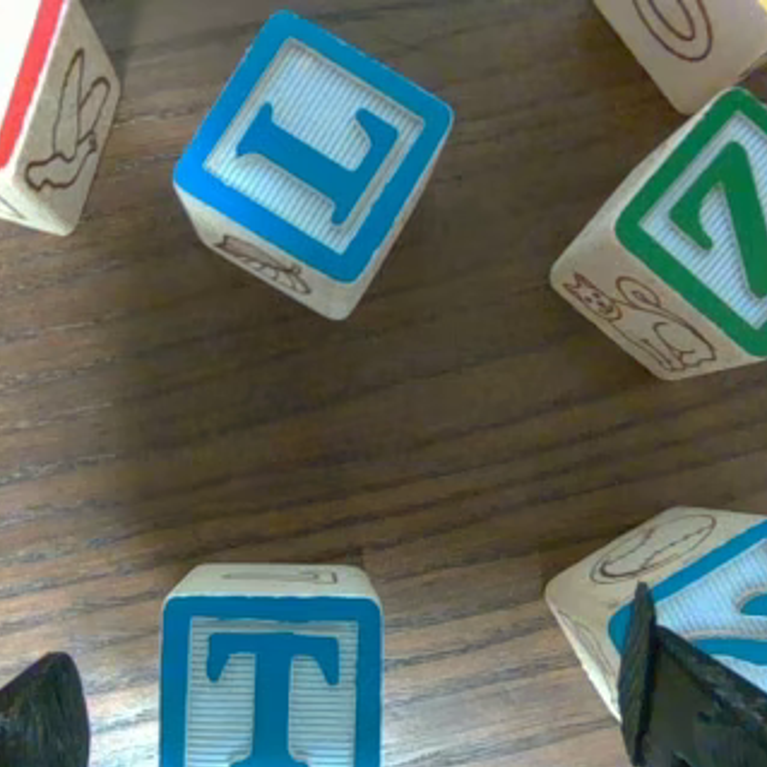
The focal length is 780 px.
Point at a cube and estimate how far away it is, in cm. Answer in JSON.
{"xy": [306, 164], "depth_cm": 10.7}
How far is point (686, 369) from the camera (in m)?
0.128
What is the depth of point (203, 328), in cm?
13.6
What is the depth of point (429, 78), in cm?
14.0
